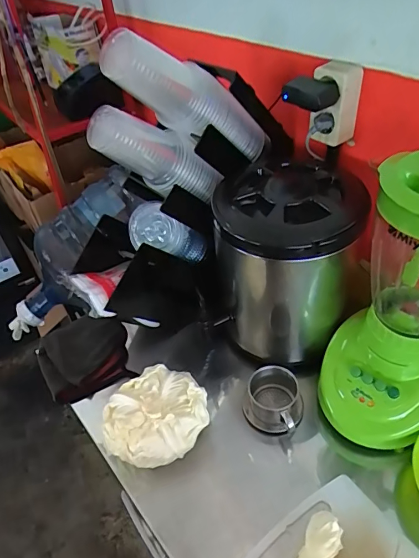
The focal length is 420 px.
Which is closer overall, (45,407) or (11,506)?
(11,506)

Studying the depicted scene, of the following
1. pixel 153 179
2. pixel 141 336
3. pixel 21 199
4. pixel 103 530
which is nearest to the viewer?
pixel 153 179

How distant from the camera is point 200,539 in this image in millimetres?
536

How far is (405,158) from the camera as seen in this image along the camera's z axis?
43.6 centimetres

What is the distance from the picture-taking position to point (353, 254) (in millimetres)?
608

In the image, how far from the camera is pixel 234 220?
25.47 inches

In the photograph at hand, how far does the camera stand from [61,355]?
29.01 inches

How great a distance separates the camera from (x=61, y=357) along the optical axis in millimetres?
736

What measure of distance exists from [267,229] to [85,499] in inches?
46.59

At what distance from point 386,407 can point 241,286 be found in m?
0.270

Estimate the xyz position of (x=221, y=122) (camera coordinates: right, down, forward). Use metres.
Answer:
(0.019, -0.233, 0.620)

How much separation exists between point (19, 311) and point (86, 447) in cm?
68.8

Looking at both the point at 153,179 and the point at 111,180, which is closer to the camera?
the point at 153,179

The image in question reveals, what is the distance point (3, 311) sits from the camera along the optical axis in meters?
1.634

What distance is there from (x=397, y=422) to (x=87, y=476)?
1138mm

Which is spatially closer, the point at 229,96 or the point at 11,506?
the point at 229,96

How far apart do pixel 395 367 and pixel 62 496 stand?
3.951ft

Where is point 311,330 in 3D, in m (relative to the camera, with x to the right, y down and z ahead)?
(0.164, 0.083, 0.667)

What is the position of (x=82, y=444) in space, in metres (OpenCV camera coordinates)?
(-0.439, 0.571, 1.439)

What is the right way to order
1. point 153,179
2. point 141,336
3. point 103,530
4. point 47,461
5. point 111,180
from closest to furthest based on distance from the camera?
point 153,179 < point 141,336 < point 111,180 < point 103,530 < point 47,461

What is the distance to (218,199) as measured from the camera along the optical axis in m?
0.625

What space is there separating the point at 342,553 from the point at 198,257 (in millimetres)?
461

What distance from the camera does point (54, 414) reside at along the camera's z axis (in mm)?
1517
